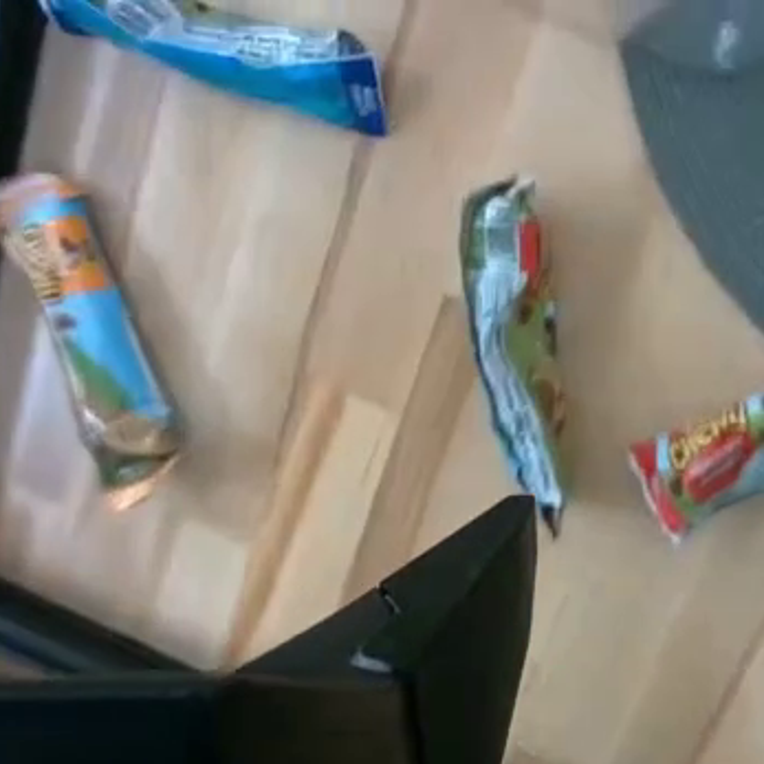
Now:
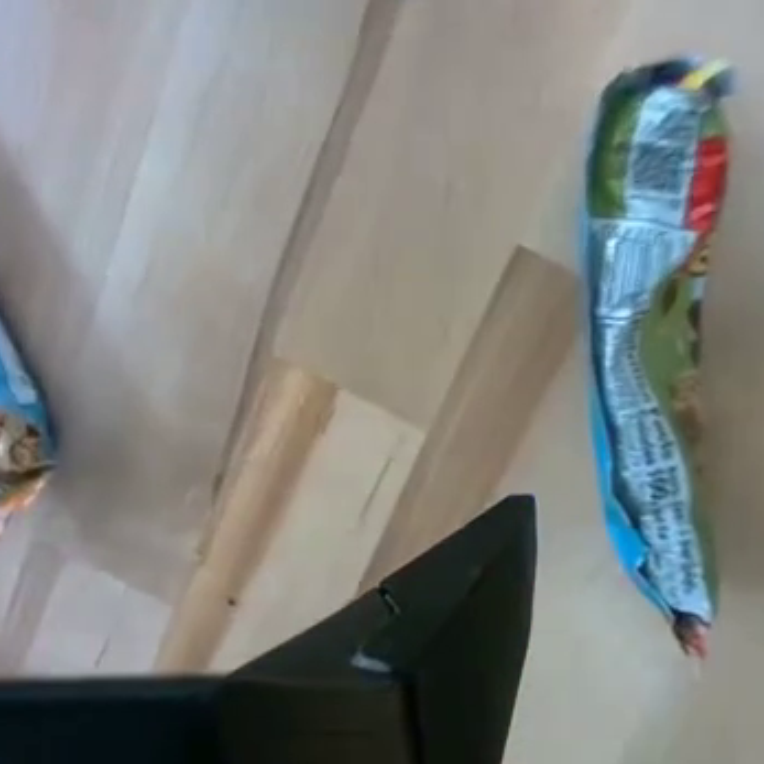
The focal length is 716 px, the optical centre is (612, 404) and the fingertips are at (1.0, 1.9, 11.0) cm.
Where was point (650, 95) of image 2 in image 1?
[489, 201]
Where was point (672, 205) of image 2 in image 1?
[512, 260]
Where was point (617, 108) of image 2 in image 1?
[471, 209]
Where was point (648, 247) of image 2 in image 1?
[500, 285]
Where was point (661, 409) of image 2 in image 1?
[520, 380]
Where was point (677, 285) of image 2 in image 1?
[530, 307]
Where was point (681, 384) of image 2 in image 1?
[538, 366]
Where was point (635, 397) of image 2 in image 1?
[503, 373]
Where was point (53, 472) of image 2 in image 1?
[178, 456]
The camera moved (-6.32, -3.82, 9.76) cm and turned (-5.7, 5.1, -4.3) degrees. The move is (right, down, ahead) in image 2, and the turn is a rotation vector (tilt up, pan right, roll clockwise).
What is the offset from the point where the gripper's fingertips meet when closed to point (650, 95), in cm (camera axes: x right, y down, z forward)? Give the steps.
In image 1: (489, 201)
Lens distortion: small
Without the rotation = (489, 201) rotated by (5.7, -5.1, 4.3) degrees = (436, 105)
Shift in x = 436 − 650 = -214 px
Pixels from centre = 436 − 612 = -176 px
Depth = (focal length × move right − pixels from centre × move ahead) ÷ shift = (716 × (-6.32) − (-176) × 9.76) ÷ (-214) = (-4525.12 − (-1717.76)) ÷ (-214) = -2807.36 ÷ (-214) = 13.1 cm
Right of the camera = (x − centre x) × depth ÷ focal length = (650 − 612) × 13.1 ÷ 716 = 0.7 cm
Down from the camera = (y − centre y) × depth ÷ focal length = (95 − 404) × 13.1 ÷ 716 = -5.7 cm
From the fingertips = (right, down, depth) − fingertips = (0.7, -5.7, 13.1) − (1.0, 1.9, 11.0) = (-0.3, -7.6, 2.1) cm
Between the fingers? no
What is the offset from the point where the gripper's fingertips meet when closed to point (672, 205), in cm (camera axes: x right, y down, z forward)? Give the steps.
In image 1: (512, 260)
Lens distortion: small
Without the rotation = (512, 260) rotated by (5.7, -5.1, 4.3) degrees = (457, 171)
Shift in x = 457 − 672 = -215 px
Pixels from centre = 457 − 612 = -155 px
Depth = (focal length × move right − pixels from centre × move ahead) ÷ shift = (716 × (-6.32) − (-155) × 9.76) ÷ (-215) = (-4525.12 − (-1512.8)) ÷ (-215) = -3012.32 ÷ (-215) = 14.0 cm
Right of the camera = (x − centre x) × depth ÷ focal length = (672 − 612) × 14.0 ÷ 716 = 1.2 cm
Down from the camera = (y − centre y) × depth ÷ focal length = (205 − 404) × 14.0 ÷ 716 = -3.9 cm
From the fingertips = (right, down, depth) − fingertips = (1.2, -3.9, 14.0) − (1.0, 1.9, 11.0) = (0.2, -5.8, 3.0) cm
Between the fingers? no
